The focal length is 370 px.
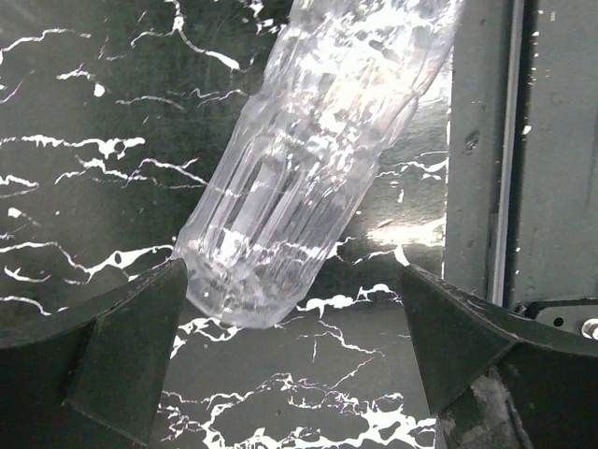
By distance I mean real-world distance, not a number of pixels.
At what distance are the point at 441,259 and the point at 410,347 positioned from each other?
61 mm

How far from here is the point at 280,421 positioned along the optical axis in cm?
24.6

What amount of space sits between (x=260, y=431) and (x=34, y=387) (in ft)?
0.703

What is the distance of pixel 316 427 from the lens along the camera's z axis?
9.73 inches

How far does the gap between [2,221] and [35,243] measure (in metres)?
0.022

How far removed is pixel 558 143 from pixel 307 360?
19.9cm

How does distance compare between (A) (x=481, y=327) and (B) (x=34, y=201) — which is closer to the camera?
(A) (x=481, y=327)

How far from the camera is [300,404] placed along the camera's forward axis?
24.3 cm

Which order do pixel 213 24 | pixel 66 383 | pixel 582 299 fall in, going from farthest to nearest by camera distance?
pixel 582 299 → pixel 213 24 → pixel 66 383

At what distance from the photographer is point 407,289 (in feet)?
0.462

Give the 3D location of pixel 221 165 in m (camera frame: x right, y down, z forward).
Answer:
(-0.043, -0.035, 0.201)

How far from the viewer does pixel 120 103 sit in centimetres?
20.3

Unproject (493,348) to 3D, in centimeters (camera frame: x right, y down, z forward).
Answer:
(4.3, 2.7, 8.1)

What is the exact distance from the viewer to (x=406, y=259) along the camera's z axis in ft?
0.730

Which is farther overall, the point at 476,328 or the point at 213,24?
the point at 213,24

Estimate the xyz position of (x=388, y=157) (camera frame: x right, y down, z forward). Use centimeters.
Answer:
(5.1, -4.1, 21.0)

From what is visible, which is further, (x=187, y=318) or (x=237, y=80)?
(x=187, y=318)

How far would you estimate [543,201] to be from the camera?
214 millimetres

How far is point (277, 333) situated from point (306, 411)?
60mm

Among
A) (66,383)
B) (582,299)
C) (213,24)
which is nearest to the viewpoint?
(66,383)

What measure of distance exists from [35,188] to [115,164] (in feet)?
0.169

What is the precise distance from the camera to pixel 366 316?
9.06 inches

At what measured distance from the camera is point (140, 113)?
0.670ft
